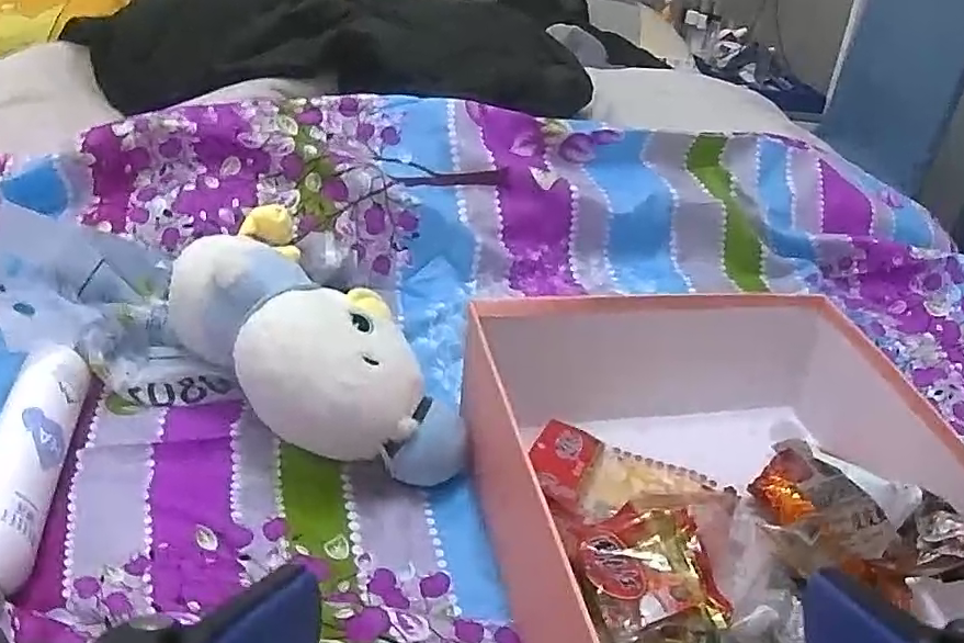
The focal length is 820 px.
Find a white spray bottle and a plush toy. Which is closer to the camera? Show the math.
White spray bottle: at (14, 482), depth ≈ 44.0 cm
Plush toy: at (325, 363), depth ≈ 50.1 cm
Compare the depths: 44.0 < 50.1
Closer: white spray bottle
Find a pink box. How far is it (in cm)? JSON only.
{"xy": [696, 383], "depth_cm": 67.9}
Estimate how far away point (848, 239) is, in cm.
92.6
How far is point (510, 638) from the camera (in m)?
0.482
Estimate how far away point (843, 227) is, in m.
0.954
